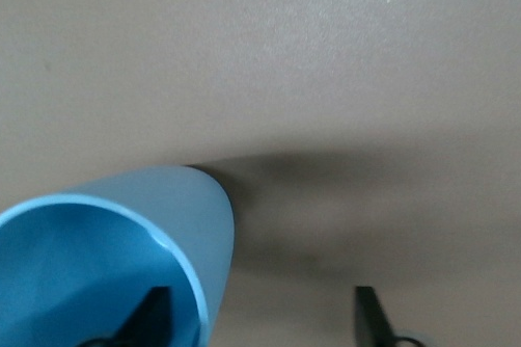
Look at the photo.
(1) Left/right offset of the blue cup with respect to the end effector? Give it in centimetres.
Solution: Measured left/right from the fingertips, the blue cup sits 8.1 centimeters to the left.
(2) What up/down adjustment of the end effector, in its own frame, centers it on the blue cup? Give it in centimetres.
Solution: In the gripper frame, the vertical correction needed to align with the blue cup is 1.4 centimeters up.
